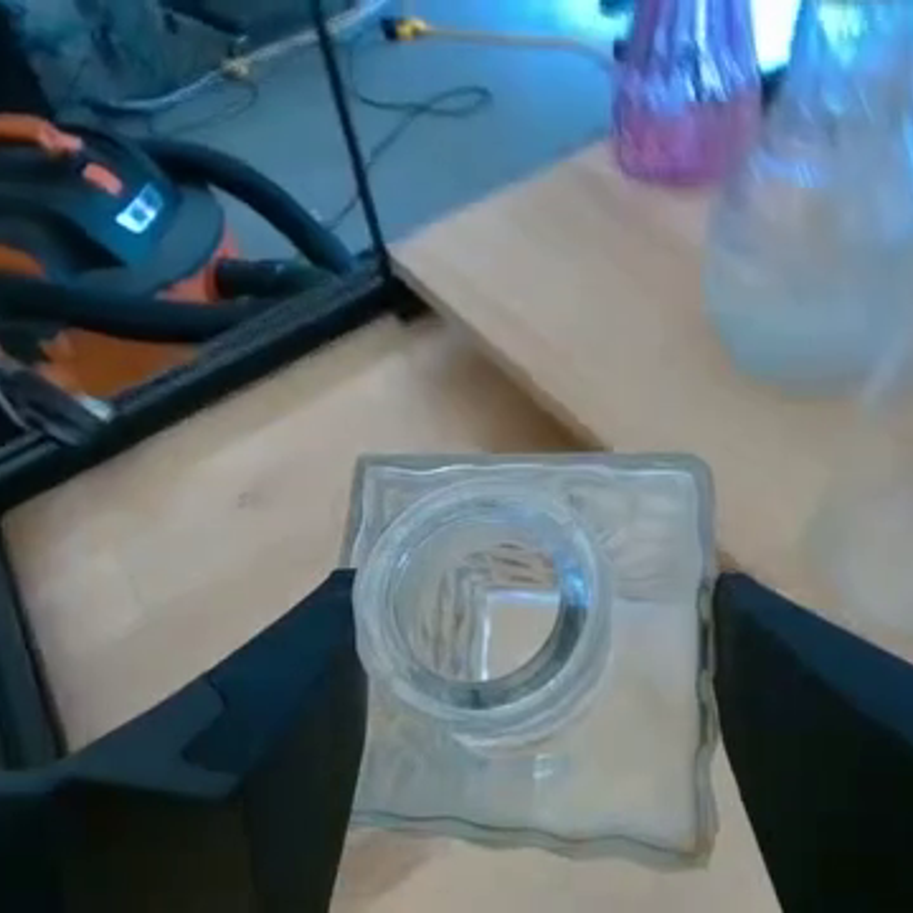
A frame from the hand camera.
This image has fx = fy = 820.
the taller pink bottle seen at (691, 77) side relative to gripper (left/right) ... right
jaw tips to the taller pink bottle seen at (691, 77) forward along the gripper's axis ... 298 millimetres
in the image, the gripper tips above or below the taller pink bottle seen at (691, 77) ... below
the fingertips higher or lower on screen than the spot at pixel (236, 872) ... higher
